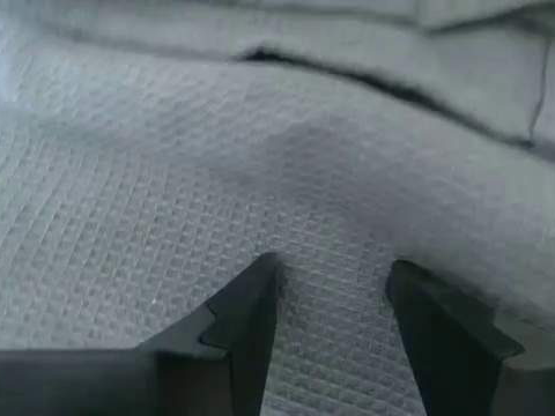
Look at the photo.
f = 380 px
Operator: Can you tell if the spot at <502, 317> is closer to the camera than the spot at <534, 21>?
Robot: yep
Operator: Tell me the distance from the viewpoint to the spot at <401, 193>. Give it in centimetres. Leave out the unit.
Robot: 10.5
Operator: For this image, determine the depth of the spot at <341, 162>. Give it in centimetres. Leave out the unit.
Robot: 10.8
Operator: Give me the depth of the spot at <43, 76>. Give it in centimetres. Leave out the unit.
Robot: 12.4
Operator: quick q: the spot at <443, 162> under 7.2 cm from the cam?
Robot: nope
